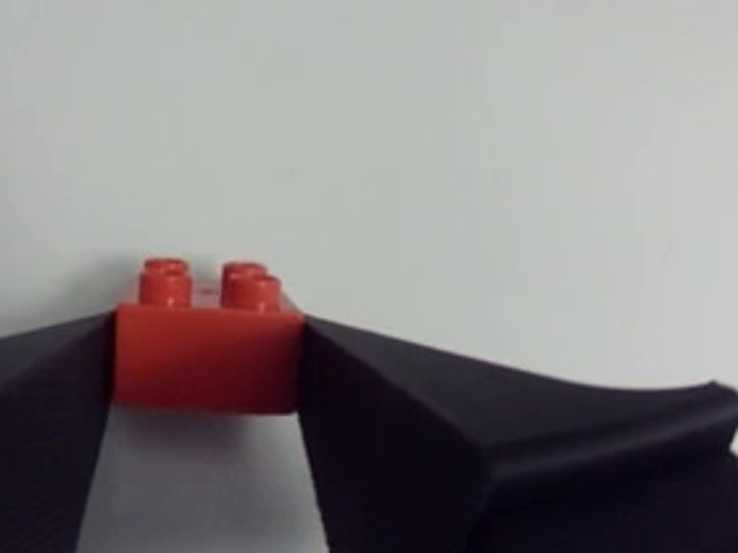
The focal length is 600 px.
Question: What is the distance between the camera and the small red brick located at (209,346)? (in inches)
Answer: 3.8 in

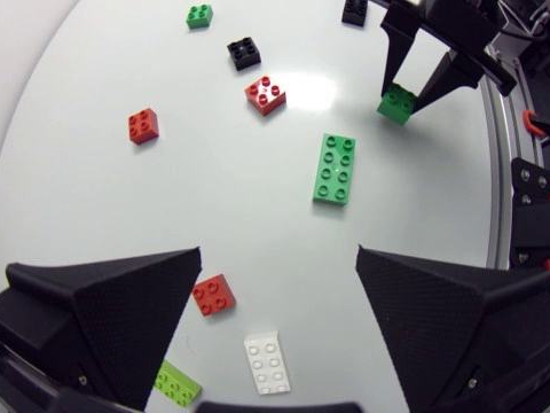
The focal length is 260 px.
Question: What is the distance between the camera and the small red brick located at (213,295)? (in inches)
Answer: 8.9 in

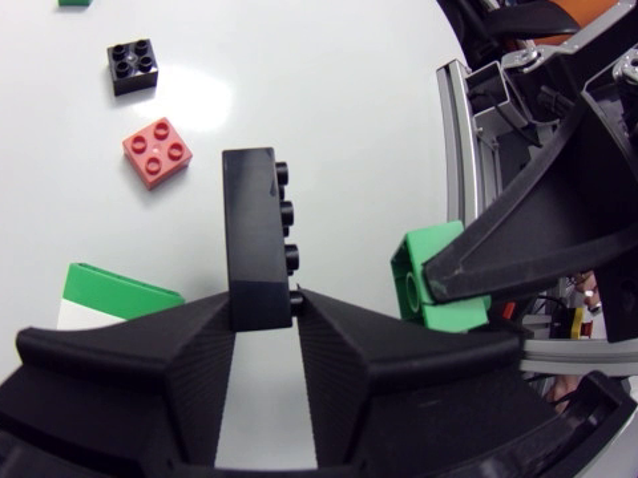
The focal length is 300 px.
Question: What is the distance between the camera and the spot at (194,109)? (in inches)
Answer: 7.1 in

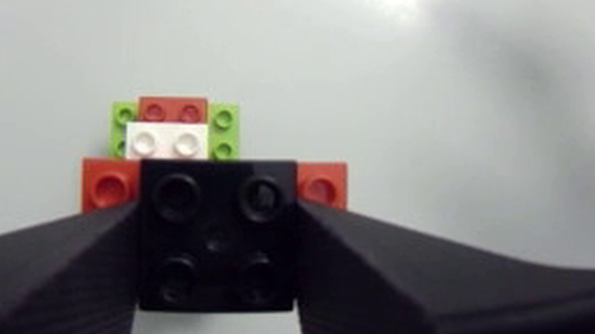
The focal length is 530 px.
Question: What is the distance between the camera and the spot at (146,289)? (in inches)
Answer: 4.3 in

